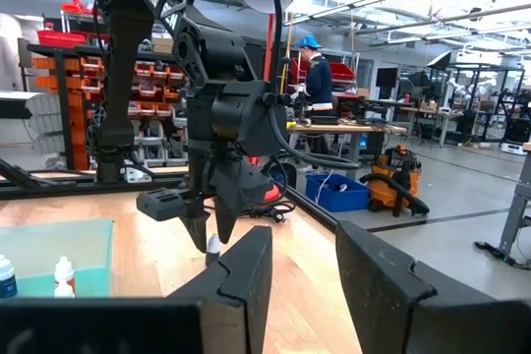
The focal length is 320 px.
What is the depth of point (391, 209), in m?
2.89
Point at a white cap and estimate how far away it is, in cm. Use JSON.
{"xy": [2, 266], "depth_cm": 34.3}
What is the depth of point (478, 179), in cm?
416.4
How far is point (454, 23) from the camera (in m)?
5.23
